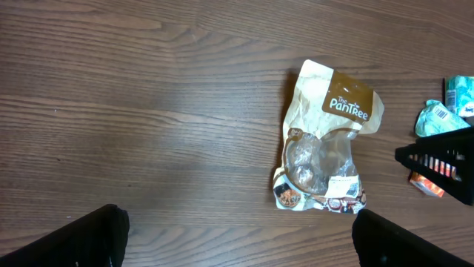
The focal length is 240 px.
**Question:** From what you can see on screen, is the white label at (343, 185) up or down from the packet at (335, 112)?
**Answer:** down

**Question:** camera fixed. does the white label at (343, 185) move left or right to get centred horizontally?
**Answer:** left

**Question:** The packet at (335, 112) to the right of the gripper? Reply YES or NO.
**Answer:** YES

